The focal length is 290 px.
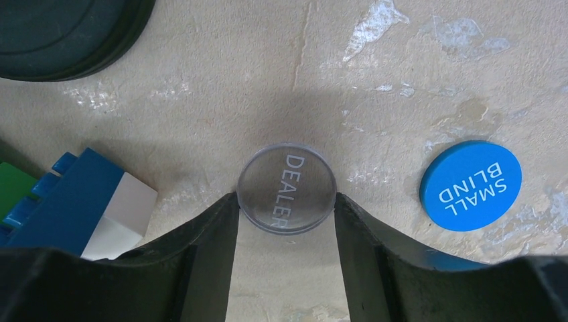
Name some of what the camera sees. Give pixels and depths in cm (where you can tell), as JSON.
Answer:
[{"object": "clear DEALER button", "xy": [286, 188]}, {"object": "blue SMALL BLIND button", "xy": [470, 186], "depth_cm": 14.6}]

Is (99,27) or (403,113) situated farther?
(403,113)

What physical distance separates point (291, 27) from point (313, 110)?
0.037m

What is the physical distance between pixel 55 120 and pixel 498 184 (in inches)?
8.57

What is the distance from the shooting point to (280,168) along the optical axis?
0.478 feet

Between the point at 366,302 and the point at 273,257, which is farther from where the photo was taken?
the point at 273,257

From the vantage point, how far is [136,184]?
0.139m

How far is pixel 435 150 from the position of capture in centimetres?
14.4

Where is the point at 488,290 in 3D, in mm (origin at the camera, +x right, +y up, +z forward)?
(28, -18, 41)

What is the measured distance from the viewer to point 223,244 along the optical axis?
0.363 feet

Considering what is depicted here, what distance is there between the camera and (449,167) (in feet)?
0.467

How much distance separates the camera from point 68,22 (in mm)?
105

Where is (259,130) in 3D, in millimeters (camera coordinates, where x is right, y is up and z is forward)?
(-14, 16, 138)

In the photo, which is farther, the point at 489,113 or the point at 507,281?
the point at 489,113

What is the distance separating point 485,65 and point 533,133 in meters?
0.046

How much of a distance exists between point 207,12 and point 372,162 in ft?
0.331

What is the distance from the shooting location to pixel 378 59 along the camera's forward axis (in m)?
0.128

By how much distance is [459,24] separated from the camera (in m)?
0.123
